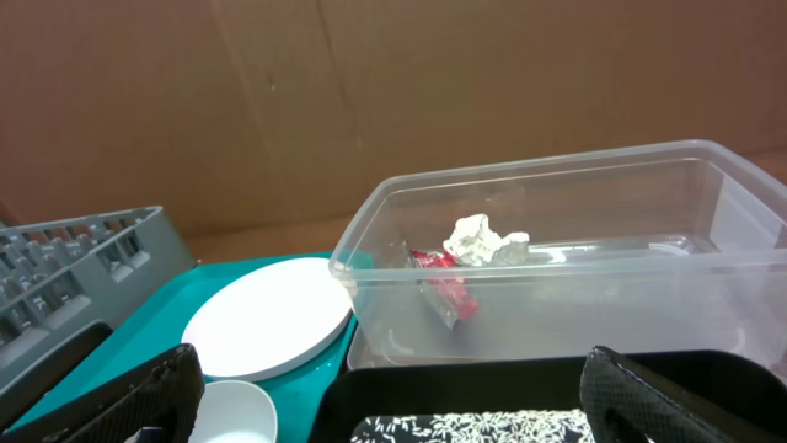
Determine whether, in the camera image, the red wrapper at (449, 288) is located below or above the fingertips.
Above
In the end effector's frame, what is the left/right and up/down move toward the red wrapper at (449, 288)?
0.041 m right / 0.089 m down
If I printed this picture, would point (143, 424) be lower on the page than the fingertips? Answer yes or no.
Yes
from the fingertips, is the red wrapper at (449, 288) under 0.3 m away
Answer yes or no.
Yes
